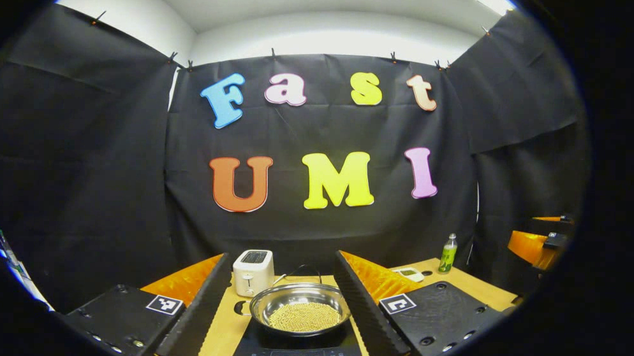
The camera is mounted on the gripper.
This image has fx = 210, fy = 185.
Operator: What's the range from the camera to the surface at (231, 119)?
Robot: 37.1 in.
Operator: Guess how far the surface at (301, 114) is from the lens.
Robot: 39.5 in.
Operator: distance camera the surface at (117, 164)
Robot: 21.5 in.
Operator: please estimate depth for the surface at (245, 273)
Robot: 21.6 in.
